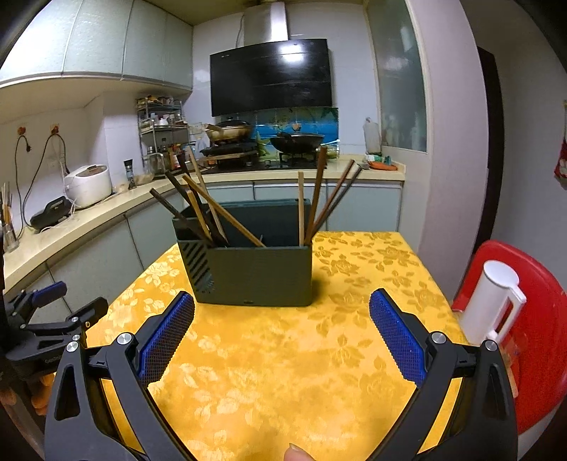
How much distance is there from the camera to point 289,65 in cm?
112.4

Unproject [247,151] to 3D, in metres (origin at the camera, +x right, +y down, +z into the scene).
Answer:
(-0.207, -0.487, 1.247)

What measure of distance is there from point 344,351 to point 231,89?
5.182ft

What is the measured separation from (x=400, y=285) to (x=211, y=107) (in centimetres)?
171.1

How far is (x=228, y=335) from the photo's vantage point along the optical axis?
11.67 inches

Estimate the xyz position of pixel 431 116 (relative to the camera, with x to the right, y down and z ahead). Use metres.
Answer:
(0.539, -0.415, 0.562)

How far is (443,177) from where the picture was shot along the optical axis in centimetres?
63.6

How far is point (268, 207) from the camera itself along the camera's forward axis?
1.068 ft

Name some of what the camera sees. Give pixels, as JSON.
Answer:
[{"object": "red stool", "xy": [539, 319]}, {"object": "white jug", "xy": [493, 305]}]

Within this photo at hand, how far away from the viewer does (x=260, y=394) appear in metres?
0.205

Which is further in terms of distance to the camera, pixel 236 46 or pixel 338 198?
pixel 236 46

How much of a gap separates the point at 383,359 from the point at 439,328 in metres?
0.116

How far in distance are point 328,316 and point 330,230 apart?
31.99 inches

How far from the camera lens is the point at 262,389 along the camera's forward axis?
21.3 centimetres

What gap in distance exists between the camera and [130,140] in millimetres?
1080

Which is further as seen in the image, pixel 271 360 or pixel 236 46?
pixel 236 46

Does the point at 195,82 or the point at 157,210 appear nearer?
the point at 157,210

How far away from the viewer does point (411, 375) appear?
0.189ft
